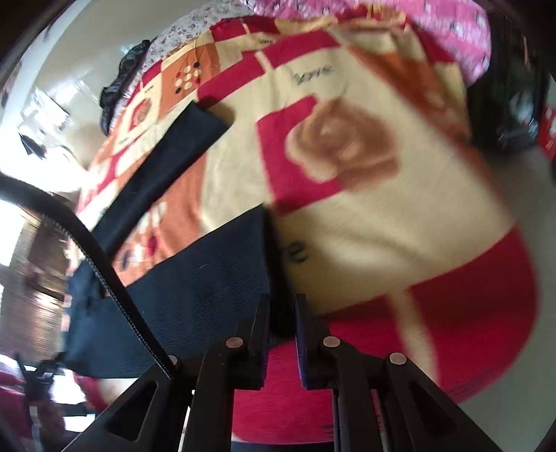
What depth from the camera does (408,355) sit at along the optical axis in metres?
0.088

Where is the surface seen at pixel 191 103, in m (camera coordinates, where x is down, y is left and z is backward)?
(-0.247, 0.152, -0.287)

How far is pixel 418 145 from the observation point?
138mm

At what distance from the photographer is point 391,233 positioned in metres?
0.121

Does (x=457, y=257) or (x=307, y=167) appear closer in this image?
(x=457, y=257)

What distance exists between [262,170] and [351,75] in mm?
184

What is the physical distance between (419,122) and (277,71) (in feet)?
0.732

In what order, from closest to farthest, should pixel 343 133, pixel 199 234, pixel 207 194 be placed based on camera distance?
pixel 343 133 → pixel 199 234 → pixel 207 194

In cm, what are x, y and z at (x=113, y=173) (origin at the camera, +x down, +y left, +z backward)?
(-17.3, 38.9, -37.1)

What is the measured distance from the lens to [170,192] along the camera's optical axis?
27.2 centimetres

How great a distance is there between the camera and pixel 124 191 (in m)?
0.319

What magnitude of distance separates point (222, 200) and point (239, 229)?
2.60 inches

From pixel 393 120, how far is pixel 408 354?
0.197m

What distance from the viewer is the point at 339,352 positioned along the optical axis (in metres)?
0.073

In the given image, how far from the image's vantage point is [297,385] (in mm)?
109

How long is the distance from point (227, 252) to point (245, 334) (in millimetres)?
82

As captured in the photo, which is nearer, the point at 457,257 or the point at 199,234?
the point at 457,257

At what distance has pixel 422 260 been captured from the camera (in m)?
0.104

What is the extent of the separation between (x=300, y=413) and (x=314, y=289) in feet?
0.265

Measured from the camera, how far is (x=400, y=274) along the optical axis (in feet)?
0.355

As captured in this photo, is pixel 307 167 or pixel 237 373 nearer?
pixel 237 373

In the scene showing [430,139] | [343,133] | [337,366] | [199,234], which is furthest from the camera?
[199,234]

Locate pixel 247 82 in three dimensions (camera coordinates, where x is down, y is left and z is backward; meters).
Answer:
(-0.258, 0.050, -0.262)
